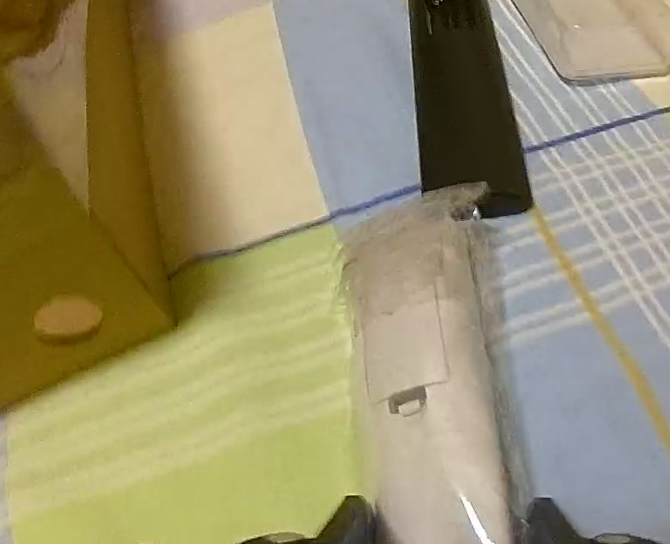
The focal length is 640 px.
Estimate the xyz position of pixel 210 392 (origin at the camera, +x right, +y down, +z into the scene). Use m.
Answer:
(-0.041, 0.038, 0.202)

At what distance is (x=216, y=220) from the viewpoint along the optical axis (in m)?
0.247

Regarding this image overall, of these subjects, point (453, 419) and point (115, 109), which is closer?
point (453, 419)

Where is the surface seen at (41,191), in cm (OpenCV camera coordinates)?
(-7.9, -2.3, 15.6)

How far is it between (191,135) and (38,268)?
0.124 metres

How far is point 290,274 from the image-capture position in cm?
22.3

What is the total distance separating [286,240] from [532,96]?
0.388 feet

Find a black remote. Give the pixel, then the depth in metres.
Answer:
(464, 95), 0.244 metres

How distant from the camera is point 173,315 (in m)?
0.221

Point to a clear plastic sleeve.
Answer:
(436, 427)

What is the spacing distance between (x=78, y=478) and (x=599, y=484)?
0.166 metres

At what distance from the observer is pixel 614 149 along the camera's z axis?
22.6 centimetres

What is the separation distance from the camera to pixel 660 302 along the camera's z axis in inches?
7.26

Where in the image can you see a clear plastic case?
(591, 21)

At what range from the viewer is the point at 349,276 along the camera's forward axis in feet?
0.649

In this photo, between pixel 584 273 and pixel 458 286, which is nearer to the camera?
pixel 458 286

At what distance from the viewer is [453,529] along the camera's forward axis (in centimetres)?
13.0

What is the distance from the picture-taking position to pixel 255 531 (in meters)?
0.171

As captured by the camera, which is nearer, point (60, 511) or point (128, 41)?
point (60, 511)

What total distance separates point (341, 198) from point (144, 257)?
7.6cm
